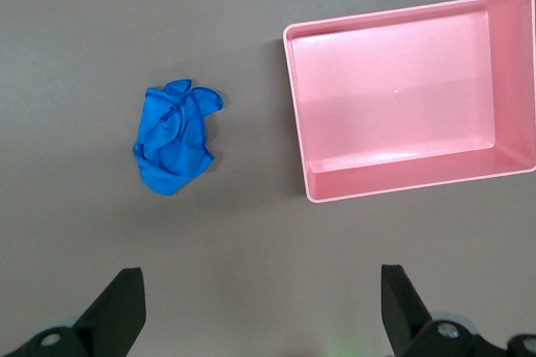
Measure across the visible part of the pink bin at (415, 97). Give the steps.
Actual size ≈ 33.5 cm
Edges: (295, 115), (535, 79)
Size in pixels = sqrt((535 - 295)^2 + (115 - 79)^2) = 243 px
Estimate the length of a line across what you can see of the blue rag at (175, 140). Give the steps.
Actual size ≈ 17.9 cm
Edges: (163, 193), (190, 79)
Size in pixels = sqrt((190 - 163)^2 + (193 - 79)^2) = 117 px
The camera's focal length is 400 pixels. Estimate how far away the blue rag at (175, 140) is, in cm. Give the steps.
Distance from the camera = focal length * actual size / size in pixels = 400 * 17.9 / 117 = 61.2 cm
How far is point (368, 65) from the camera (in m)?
0.61
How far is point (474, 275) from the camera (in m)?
0.68
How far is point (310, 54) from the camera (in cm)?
60.9
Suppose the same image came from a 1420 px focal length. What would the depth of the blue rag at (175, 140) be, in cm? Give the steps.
Distance from the camera = focal length * actual size / size in pixels = 1420 * 17.9 / 117 = 217.2 cm
